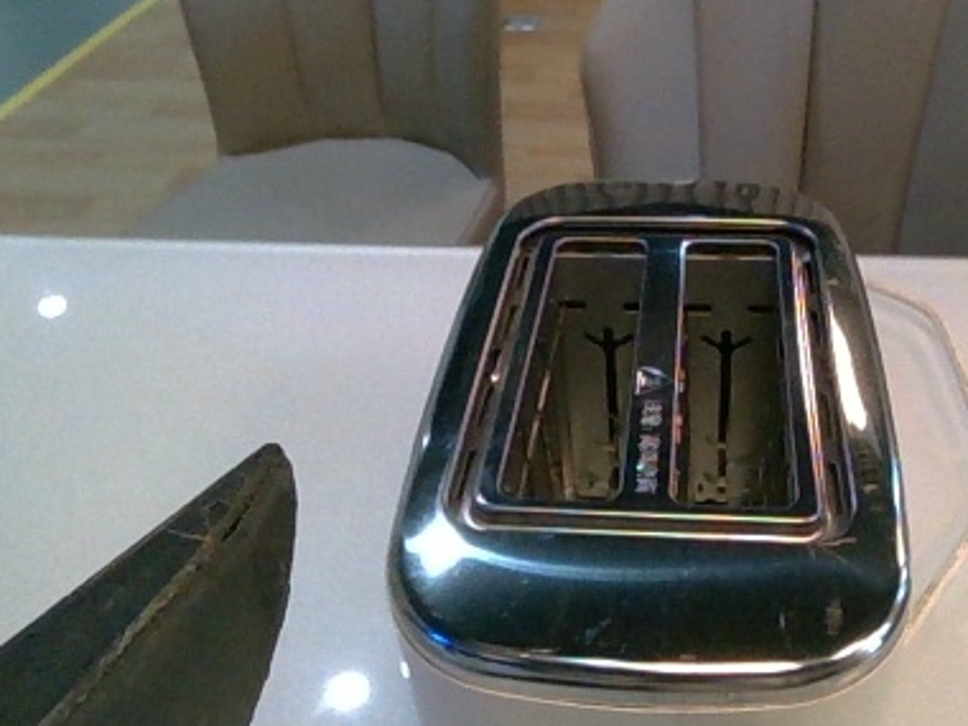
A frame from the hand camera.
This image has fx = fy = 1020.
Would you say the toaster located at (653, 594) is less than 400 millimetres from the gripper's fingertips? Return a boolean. True
